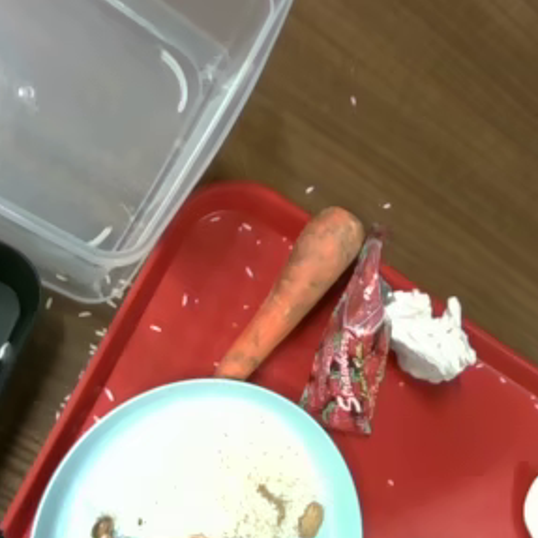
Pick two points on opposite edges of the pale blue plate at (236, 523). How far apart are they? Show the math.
Real size ≈ 18.2 cm
Edges: (34, 526), (360, 522)
Apparent size = √((360 - 34)² + (526 - 522)²) = 326 px
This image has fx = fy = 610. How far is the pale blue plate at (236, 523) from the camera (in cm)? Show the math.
Distance from the camera = focal length · real size / apparent size = 610 · 18.2 / 326 = 34.1 cm
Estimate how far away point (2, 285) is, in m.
0.319
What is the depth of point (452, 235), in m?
0.459
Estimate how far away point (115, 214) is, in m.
0.350
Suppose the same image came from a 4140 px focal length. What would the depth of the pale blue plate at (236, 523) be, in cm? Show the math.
Distance from the camera = focal length · real size / apparent size = 4140 · 18.2 / 326 = 231.1 cm
